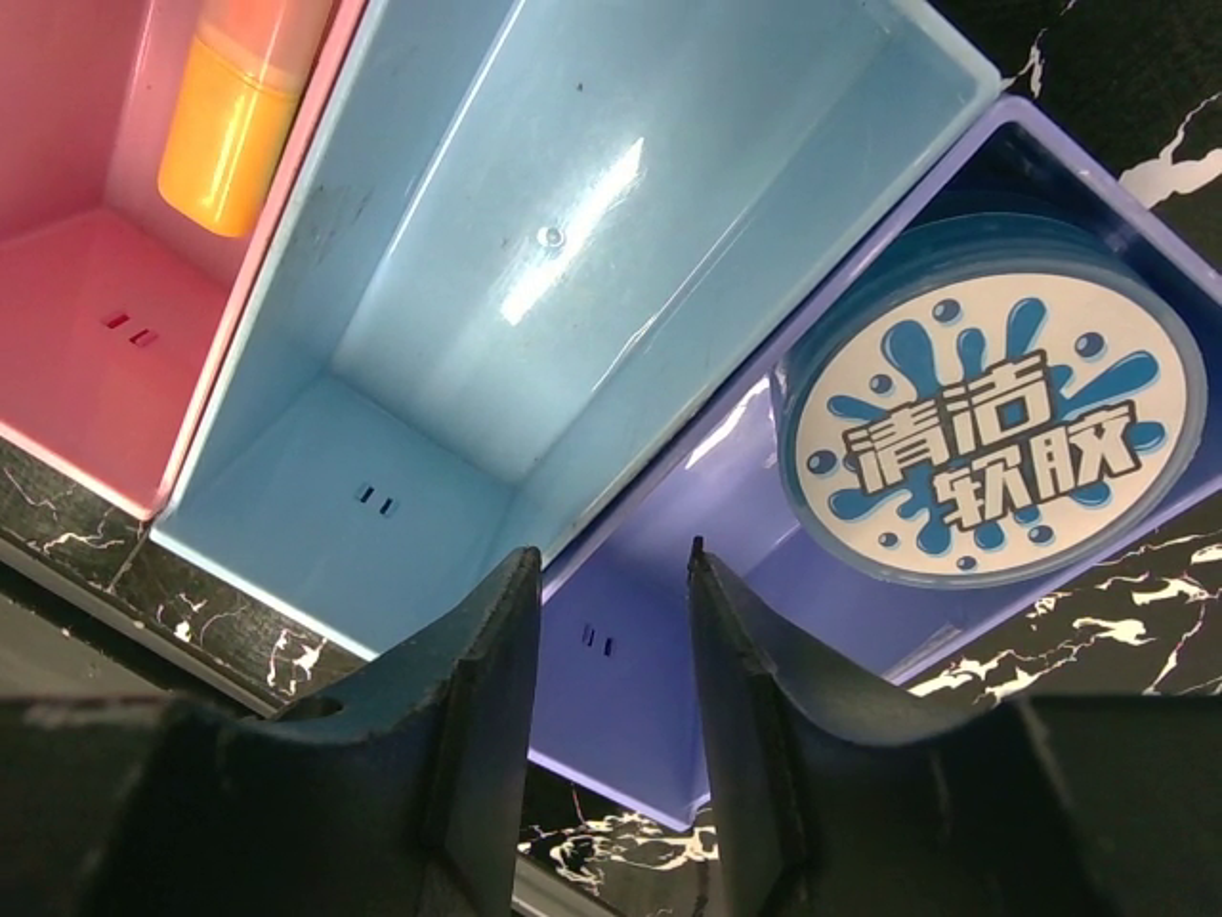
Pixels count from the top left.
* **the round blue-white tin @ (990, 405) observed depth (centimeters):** 12
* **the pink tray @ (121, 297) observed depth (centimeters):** 19
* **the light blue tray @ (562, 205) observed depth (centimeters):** 18
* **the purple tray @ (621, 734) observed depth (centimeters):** 20
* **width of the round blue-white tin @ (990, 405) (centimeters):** 6
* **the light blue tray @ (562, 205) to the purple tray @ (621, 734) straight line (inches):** 5
